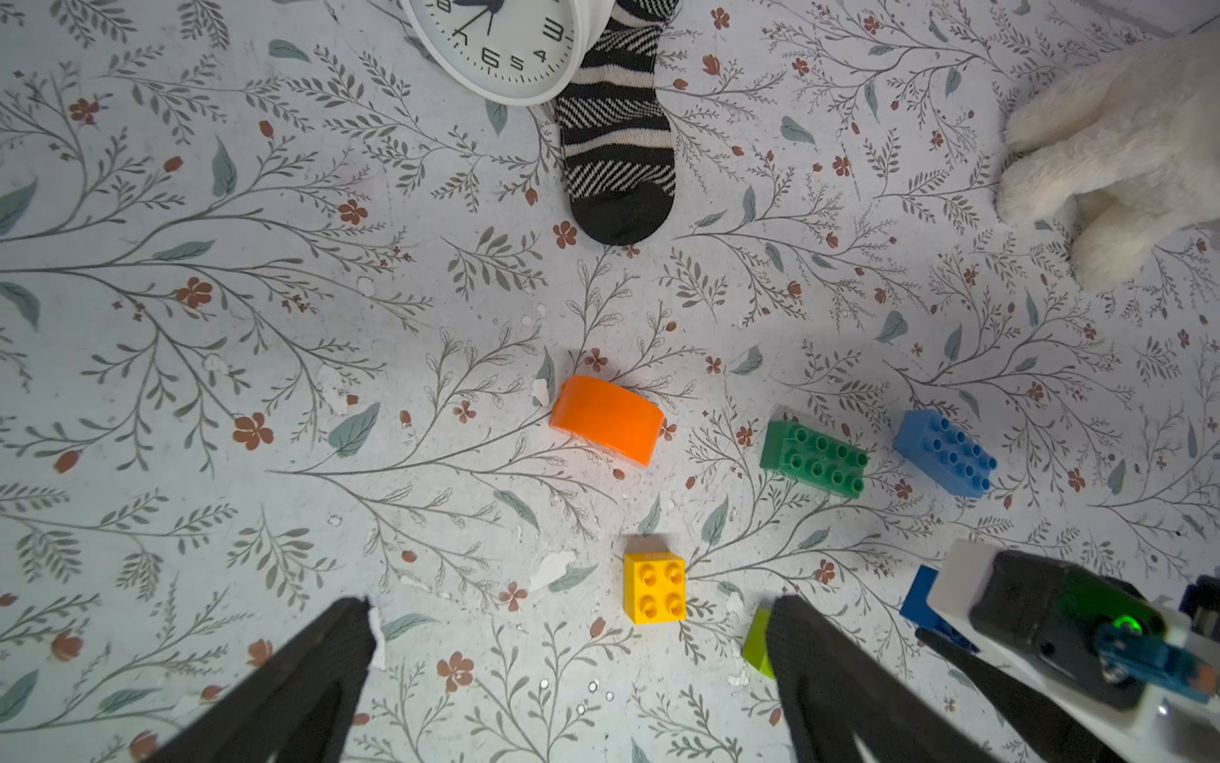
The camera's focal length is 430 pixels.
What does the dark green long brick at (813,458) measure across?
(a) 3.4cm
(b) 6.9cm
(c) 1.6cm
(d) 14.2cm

(a) 3.4cm

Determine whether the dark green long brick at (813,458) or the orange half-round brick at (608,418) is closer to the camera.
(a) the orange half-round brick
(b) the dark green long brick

(a) the orange half-round brick

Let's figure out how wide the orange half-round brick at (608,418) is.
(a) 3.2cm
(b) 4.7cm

(a) 3.2cm

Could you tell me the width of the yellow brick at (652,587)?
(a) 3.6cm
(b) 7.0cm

(a) 3.6cm

